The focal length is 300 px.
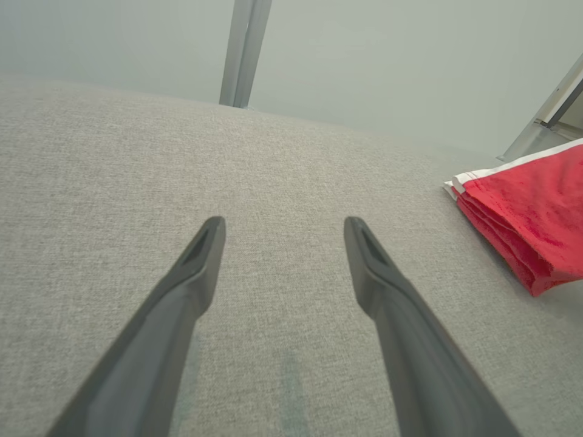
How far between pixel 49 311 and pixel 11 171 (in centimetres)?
11.0

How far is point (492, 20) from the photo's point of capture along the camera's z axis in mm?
719

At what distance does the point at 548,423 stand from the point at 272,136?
309mm

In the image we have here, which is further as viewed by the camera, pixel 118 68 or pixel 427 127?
pixel 427 127

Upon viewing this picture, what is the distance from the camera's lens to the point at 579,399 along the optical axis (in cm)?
19.5

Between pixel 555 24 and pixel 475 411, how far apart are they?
3.726 feet

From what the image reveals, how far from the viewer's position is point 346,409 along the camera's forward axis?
0.141 metres

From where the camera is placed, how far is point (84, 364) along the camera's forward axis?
0.118m

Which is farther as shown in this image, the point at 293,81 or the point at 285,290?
the point at 293,81

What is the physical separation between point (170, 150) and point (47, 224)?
11.0 cm

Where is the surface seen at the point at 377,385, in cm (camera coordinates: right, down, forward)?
(4.4, 8.5, 15.4)

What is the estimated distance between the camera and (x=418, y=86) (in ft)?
2.603

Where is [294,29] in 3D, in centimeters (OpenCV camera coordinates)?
(0.6, -40.6, 61.5)

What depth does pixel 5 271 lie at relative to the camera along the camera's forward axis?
130mm

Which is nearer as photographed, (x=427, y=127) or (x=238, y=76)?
(x=238, y=76)

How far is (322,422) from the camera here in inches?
5.30

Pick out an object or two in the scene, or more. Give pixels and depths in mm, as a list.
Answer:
- metal post (246, 51): 619 mm
- red garment (568, 212): 246 mm

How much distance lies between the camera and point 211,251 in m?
0.087
